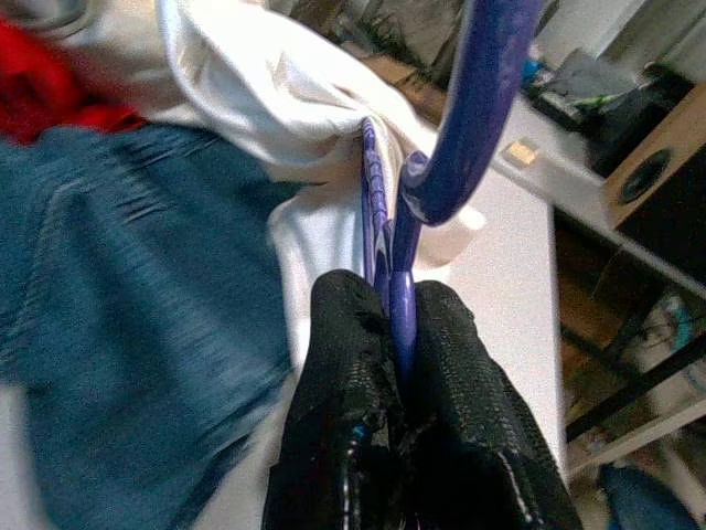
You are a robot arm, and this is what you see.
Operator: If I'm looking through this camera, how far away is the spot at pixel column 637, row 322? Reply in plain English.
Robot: It's roughly 0.901 m from the lens.
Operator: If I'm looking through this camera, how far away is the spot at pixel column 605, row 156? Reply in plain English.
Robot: It's roughly 1.001 m from the lens.
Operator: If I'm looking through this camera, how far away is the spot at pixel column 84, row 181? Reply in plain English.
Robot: It's roughly 0.203 m from the lens.
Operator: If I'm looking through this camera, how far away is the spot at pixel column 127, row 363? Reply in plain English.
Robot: It's roughly 0.180 m from the lens.
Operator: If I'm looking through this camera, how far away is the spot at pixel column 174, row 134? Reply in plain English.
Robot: It's roughly 0.294 m from the lens.
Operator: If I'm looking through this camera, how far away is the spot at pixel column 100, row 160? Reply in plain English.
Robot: It's roughly 0.224 m from the lens.
